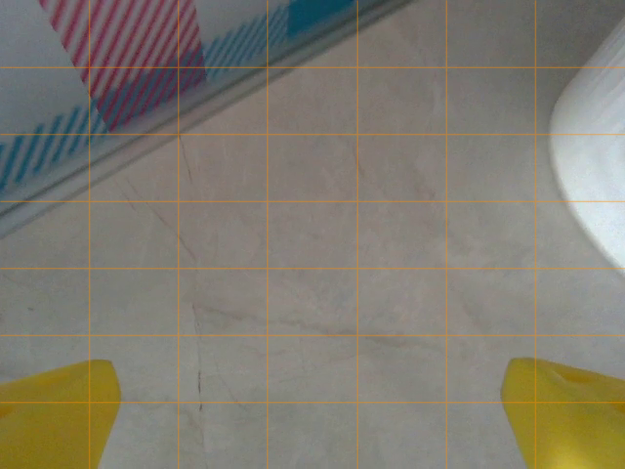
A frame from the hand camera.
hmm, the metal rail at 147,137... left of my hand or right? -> Left
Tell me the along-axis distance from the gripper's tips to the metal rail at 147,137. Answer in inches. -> 7.1 inches
